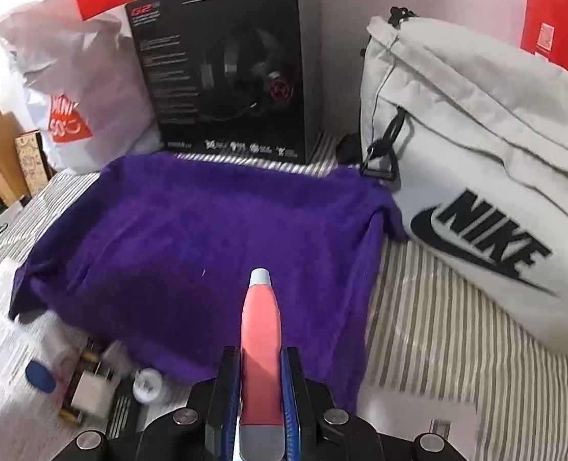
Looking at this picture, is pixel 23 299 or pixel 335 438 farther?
pixel 23 299

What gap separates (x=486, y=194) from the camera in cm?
19.1

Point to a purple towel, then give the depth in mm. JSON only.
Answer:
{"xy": [202, 255], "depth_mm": 280}

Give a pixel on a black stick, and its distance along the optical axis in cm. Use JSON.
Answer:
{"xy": [124, 413], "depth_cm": 17.2}

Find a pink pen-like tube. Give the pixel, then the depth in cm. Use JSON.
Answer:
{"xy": [260, 343], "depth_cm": 11.7}

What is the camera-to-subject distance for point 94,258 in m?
0.29

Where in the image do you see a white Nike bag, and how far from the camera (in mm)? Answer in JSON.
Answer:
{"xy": [504, 214], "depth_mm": 184}

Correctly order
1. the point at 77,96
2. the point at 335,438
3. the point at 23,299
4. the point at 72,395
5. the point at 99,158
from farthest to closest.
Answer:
the point at 99,158, the point at 77,96, the point at 23,299, the point at 72,395, the point at 335,438

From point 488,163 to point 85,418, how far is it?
362 mm

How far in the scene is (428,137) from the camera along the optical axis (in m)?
0.22

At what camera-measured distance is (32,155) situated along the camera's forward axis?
63.3cm

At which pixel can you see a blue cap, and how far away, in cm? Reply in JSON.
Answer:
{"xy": [42, 376], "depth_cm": 16.8}

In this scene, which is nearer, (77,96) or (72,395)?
(72,395)

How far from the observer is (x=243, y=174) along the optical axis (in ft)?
1.05

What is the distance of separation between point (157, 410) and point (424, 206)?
26.0 cm

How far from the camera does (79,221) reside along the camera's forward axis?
12.24 inches

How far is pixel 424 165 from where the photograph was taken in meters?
0.22

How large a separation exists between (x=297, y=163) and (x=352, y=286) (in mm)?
203

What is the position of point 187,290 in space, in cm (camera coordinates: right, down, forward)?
(-8.2, 5.0, 25.4)

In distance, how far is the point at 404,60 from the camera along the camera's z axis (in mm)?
202

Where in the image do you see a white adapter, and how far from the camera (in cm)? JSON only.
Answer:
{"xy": [91, 390], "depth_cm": 17.1}

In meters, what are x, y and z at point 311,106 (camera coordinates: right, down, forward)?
(0.034, -0.148, 0.352)

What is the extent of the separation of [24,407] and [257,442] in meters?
0.25
